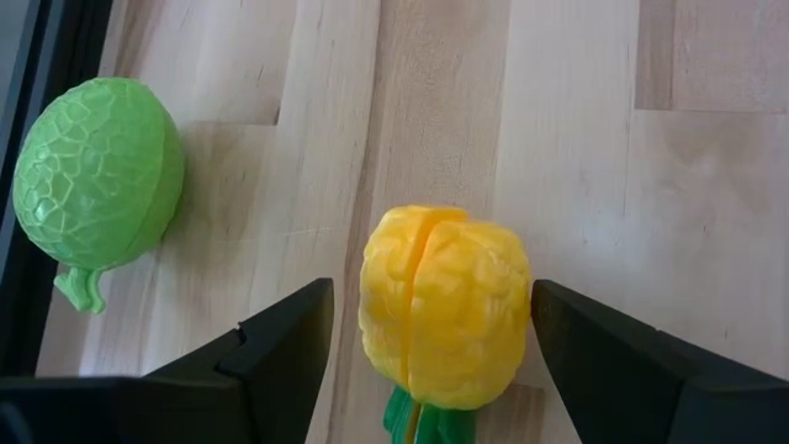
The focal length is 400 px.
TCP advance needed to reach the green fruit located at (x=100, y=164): 2.9 centimeters
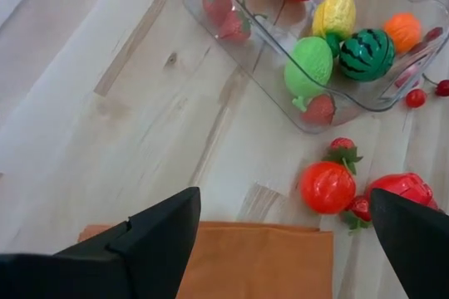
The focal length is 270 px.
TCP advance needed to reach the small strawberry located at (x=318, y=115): 19.5 centimeters
